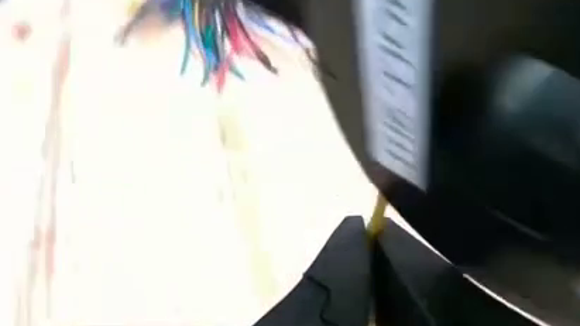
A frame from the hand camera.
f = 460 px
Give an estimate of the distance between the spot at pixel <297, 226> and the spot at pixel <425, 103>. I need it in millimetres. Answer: 209 millimetres
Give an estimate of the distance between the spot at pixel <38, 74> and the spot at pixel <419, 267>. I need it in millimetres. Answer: 311 millimetres
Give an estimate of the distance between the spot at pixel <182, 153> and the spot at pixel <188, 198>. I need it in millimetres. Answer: 33 millimetres
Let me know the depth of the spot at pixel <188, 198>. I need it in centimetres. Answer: 27.1 centimetres
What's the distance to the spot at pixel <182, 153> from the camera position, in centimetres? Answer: 28.9 centimetres
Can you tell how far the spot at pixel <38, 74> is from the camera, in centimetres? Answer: 31.3 centimetres
